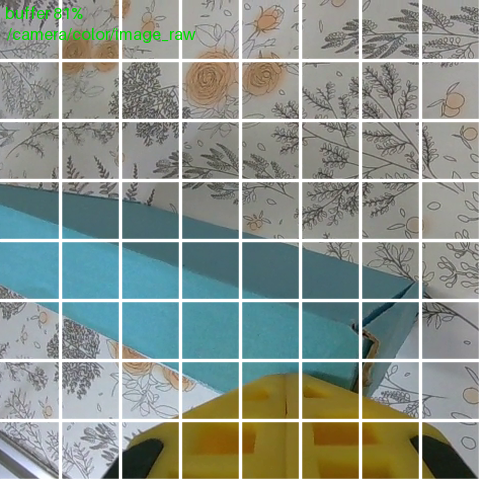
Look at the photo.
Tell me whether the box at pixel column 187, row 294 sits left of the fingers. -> Yes
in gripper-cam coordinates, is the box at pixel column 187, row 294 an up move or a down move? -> Seen from the hand camera, aiming at the box at pixel column 187, row 294 calls for a shift up.
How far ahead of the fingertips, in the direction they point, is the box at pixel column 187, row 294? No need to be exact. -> Only counting the approach direction, the box at pixel column 187, row 294 is forward of the fingertip plane by 2 cm.
